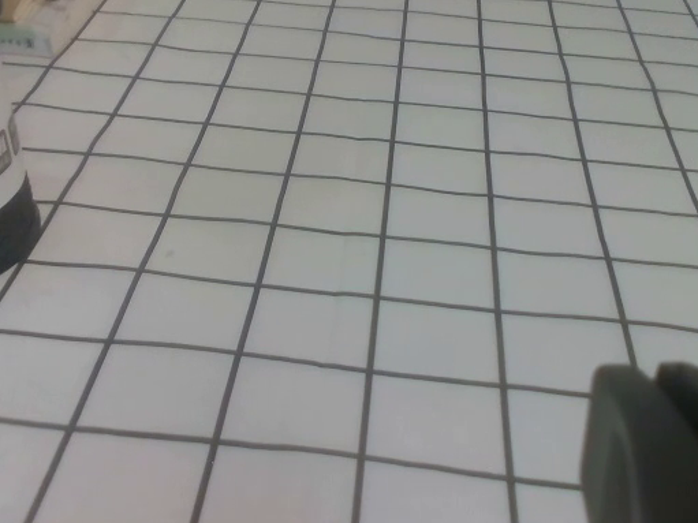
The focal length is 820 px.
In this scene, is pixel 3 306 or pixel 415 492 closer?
pixel 415 492

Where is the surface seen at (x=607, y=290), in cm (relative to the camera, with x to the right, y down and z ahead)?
(10.4, 1.2, 33.8)

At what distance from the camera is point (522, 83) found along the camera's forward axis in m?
0.470

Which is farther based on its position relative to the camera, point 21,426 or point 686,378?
point 21,426

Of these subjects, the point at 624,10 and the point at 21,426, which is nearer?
the point at 21,426

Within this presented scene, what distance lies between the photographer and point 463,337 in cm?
31.2

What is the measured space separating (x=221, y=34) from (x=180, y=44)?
0.027m

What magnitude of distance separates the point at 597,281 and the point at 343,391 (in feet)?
0.399

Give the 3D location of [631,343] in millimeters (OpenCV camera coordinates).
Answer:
(107, 31, 315)

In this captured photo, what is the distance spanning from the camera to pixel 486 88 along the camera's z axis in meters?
0.465

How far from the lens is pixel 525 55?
1.634 feet

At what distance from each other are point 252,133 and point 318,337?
148mm

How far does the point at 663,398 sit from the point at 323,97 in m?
0.365

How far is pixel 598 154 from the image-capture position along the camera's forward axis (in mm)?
416

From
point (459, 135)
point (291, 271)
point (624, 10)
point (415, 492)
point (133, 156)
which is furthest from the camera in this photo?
point (624, 10)

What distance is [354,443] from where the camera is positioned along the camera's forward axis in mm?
272

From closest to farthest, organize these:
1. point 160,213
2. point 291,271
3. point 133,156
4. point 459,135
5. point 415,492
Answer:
point 415,492, point 291,271, point 160,213, point 133,156, point 459,135

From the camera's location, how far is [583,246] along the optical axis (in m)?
0.359

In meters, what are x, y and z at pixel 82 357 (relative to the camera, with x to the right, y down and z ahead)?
(-0.096, 0.034, 0.295)

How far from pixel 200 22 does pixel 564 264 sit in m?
0.286

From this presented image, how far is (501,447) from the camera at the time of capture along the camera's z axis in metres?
0.274

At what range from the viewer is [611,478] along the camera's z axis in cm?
10.6

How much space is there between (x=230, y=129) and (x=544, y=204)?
0.160 meters
